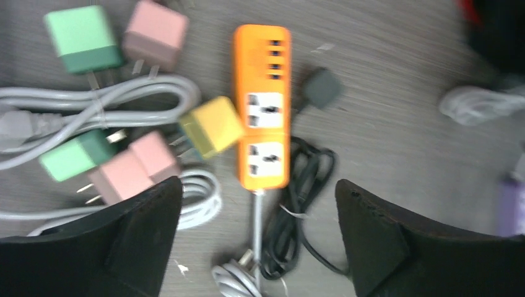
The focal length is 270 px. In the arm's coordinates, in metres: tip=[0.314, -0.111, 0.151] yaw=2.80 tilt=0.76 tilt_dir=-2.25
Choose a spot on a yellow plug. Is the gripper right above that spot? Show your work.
Yellow plug: at (213, 125)
Where the gripper would land: (219, 146)
Offset right in the image: about -0.011 m
Offset up in the image: about 0.025 m
Image right, in the arm's axes = (cos(yaw), sin(yaw)) = (cos(2.80), sin(2.80)) = (-0.942, 0.335)
Image up, in the arm's axes = (-sin(yaw), cos(yaw)) = (-0.335, -0.942)
Move = offset right * image right + offset up * image up = -0.011 * (-0.942, 0.335) + 0.025 * (-0.335, -0.942) = (0.002, -0.027) m
Goal = tip + move = (0.314, -0.111) + (0.002, -0.027) = (0.316, -0.138) m
Length of the move = sqrt(0.002^2 + (-0.027)^2) = 0.027 m
Lined up (within 0.02 m)? 0.027 >= 0.02, so no
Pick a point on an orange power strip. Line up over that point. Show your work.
Orange power strip: at (262, 105)
Where the gripper would land: (219, 146)
Offset right in the image: about 0.037 m
Offset up in the image: about 0.043 m
Image right, in the arm's axes = (cos(yaw), sin(yaw)) = (cos(2.80), sin(2.80)) = (-0.942, 0.335)
Image up, in the arm's axes = (-sin(yaw), cos(yaw)) = (-0.335, -0.942)
Move = offset right * image right + offset up * image up = 0.037 * (-0.942, 0.335) + 0.043 * (-0.335, -0.942) = (-0.049, -0.028) m
Goal = tip + move = (0.314, -0.111) + (-0.049, -0.028) = (0.265, -0.139) m
Length of the move = sqrt((-0.049)^2 + (-0.028)^2) = 0.056 m
Already lined up (within 0.02 m)? 0.056 >= 0.02, so no
